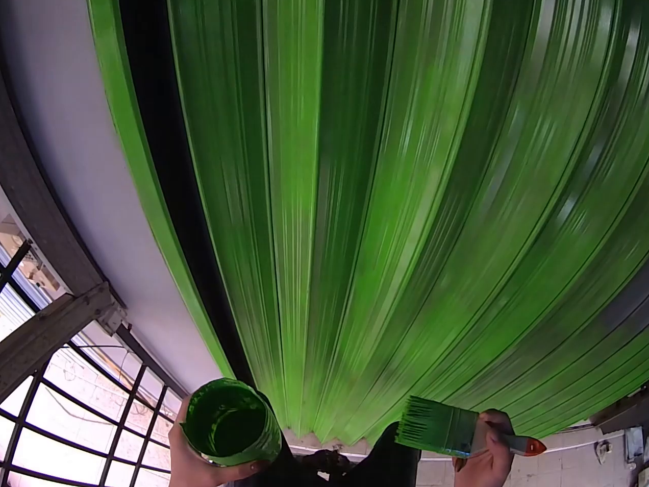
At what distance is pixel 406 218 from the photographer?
0.437 metres

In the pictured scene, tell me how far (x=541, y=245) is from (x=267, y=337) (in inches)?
27.09

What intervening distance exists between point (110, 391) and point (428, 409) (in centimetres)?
234.1

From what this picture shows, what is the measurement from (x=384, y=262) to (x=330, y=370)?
0.558 meters

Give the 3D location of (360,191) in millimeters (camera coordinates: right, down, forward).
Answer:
(55, -77, 463)

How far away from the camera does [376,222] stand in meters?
0.497

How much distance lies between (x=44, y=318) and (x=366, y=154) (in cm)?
61.8

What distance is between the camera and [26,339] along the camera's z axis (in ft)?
1.100

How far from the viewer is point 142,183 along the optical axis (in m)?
0.356

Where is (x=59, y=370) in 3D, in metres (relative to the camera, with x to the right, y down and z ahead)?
(-2.039, 0.958, 1.633)

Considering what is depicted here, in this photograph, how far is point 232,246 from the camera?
0.526m

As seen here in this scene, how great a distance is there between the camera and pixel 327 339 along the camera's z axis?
0.779 m

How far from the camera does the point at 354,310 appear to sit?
2.251 feet

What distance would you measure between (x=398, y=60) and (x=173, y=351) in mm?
855

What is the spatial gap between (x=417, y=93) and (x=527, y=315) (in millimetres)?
526

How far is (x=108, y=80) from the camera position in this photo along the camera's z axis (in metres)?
0.252

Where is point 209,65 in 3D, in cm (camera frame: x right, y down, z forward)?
(-12.9, -21.3, 31.1)

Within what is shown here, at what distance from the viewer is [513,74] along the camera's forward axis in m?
0.294
